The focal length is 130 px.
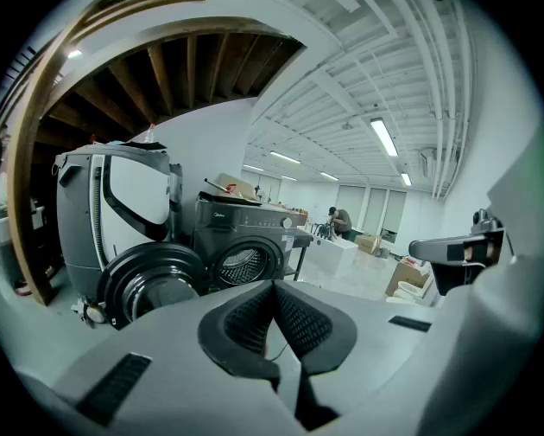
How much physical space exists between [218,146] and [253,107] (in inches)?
41.43

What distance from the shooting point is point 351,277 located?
2.534m

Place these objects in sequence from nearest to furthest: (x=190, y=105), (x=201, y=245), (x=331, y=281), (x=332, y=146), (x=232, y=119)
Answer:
(x=201, y=245) → (x=190, y=105) → (x=232, y=119) → (x=331, y=281) → (x=332, y=146)

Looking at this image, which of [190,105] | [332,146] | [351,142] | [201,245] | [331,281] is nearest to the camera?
[201,245]

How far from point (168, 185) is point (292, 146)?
14.460 ft

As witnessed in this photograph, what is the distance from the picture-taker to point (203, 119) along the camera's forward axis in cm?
163.0

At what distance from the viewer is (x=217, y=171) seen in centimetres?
200.4

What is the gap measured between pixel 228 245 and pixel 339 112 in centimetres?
308.8

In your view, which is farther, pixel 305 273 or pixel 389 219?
pixel 389 219

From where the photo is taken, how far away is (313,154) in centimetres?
452.9

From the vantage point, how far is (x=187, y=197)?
179.8 cm

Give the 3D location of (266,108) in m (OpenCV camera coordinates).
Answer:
(-0.103, -2.084, 2.061)

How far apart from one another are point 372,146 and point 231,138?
3.543 m

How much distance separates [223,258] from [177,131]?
2042mm

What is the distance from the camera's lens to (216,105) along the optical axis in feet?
5.432

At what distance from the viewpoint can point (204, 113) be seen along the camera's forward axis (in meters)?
1.603

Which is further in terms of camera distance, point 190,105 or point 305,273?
point 305,273

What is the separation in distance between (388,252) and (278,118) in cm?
588.0

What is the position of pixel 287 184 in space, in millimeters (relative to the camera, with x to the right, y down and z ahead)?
(730, -1609, 6181)

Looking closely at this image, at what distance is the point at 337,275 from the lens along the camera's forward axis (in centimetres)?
252.7

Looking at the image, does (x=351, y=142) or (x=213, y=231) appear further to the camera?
(x=351, y=142)

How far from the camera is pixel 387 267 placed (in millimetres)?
3221

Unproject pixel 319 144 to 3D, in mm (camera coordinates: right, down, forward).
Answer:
(1513, -2325, 3669)
